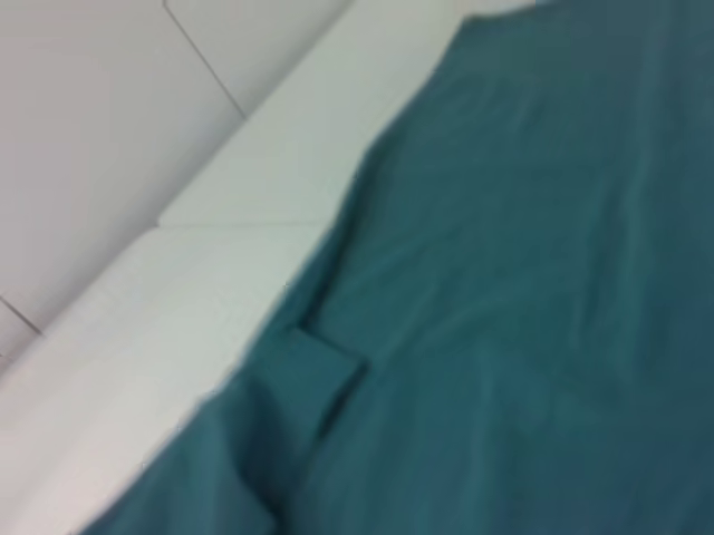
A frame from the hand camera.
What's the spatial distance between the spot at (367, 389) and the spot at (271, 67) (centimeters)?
About 68.1 cm, straight-line.

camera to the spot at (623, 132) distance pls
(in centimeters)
44.1 cm, roughly.

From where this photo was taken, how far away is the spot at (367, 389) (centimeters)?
I'd estimate 39.1 cm.

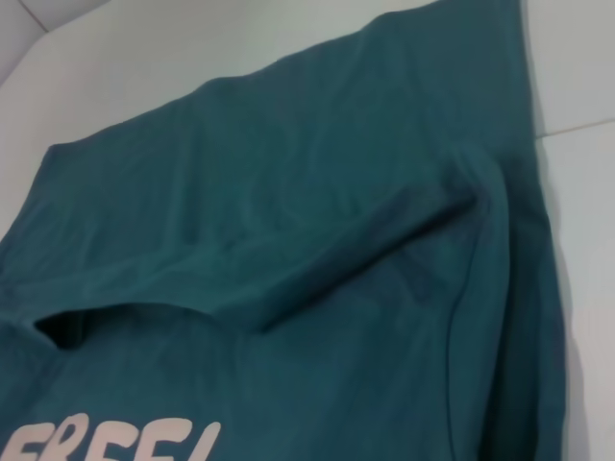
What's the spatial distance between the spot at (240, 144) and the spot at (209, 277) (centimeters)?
About 14.3 cm, straight-line.

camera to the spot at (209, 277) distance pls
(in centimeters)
40.3 cm, roughly.

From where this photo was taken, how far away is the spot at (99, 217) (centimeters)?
I'd estimate 53.6 cm.

